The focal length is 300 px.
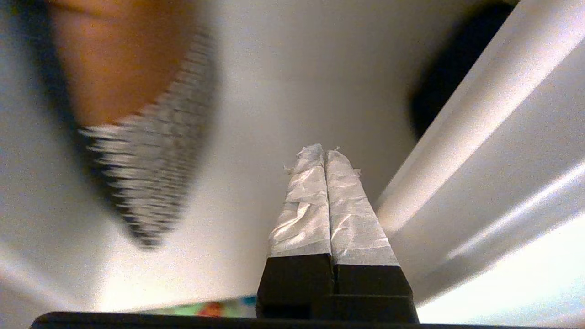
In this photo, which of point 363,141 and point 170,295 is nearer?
point 170,295

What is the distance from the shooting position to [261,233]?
1.534 feet

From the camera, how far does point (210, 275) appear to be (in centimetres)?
41.5

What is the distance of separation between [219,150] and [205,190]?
9.6 centimetres

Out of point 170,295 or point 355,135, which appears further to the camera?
point 355,135

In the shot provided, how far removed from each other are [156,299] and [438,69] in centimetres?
78.1

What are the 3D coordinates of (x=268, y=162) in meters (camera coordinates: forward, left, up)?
(0.566, 0.047, 0.012)

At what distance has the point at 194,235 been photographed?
1.469ft

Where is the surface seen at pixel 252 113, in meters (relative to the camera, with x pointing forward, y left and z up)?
(0.654, 0.089, 0.123)

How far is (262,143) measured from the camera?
59.7cm

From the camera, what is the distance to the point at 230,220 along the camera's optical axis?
1.552ft

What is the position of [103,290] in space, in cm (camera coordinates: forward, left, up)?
(38.1, 24.4, -15.8)

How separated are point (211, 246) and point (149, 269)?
8.7cm

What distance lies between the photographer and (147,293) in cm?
38.9

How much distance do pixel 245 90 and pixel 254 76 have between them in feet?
0.139

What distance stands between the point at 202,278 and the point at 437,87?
2.237 ft

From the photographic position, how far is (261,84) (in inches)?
28.40

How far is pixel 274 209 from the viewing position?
50.0cm

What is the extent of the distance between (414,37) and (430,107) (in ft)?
0.571

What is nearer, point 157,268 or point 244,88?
point 157,268

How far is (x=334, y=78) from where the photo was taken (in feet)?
2.467
